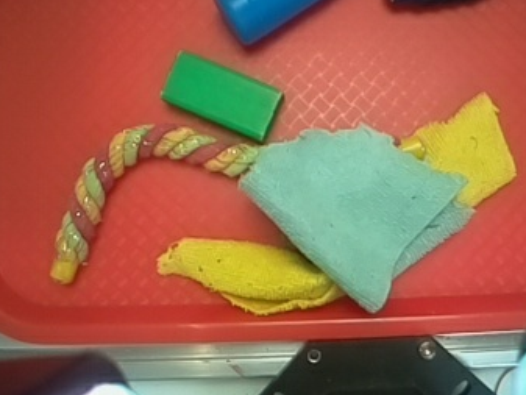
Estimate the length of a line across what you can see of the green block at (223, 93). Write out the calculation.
Actual span ≈ 3.1 cm
Endpoints: (211, 122), (233, 71)
Span in pixels = √((233 - 211)² + (122 - 71)²) = 56 px
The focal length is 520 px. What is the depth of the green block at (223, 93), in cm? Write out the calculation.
Depth = focal length · actual span / span in pixels = 520 · 3.1 / 56 = 28.8 cm
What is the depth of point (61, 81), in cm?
29.0
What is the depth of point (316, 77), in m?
0.29
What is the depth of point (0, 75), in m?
0.29
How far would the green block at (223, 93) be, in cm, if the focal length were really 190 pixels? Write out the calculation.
Depth = focal length · actual span / span in pixels = 190 · 3.1 / 56 = 10.5 cm
